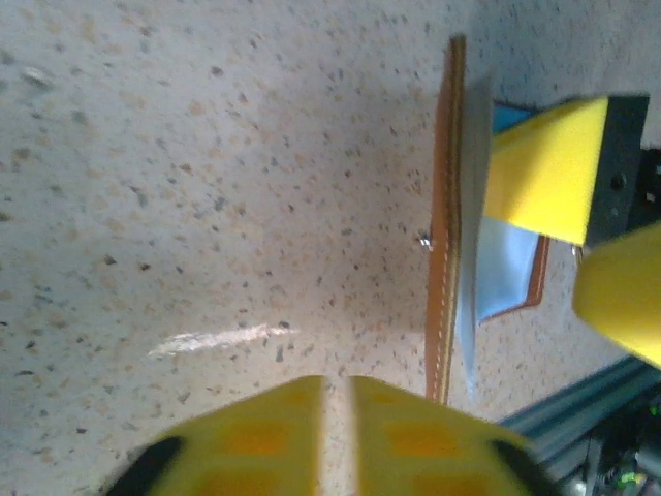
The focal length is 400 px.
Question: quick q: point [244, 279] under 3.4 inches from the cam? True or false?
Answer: false

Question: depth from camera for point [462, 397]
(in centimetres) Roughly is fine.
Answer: Point [462, 397] is at a depth of 21 centimetres.

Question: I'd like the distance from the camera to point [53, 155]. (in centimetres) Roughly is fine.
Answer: The camera is separated from point [53, 155] by 9 centimetres.

